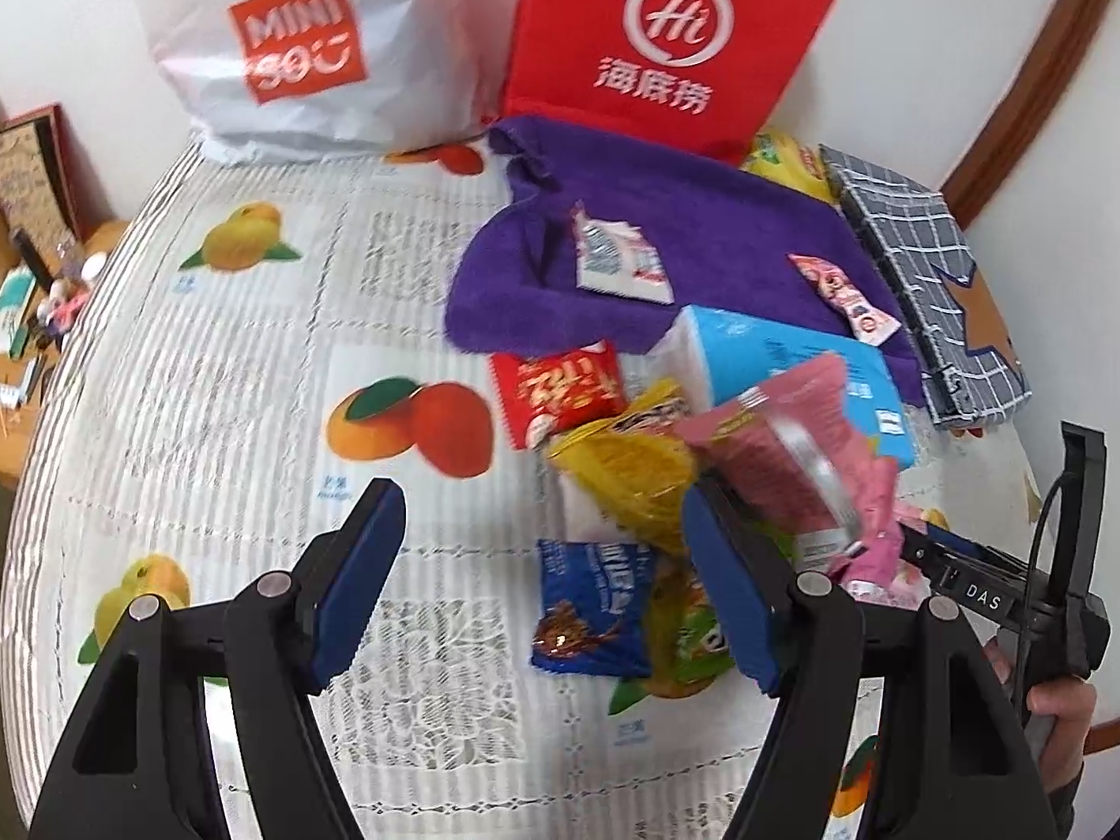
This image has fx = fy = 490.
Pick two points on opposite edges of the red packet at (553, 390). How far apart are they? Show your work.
True size: about 6.5 cm
Opposite edges: (501, 404), (620, 373)
Size in the image = sqrt((620 - 501)^2 + (404 - 373)^2) = 123 px
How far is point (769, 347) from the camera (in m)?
0.231
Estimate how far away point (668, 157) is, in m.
0.386
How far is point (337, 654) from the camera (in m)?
0.067
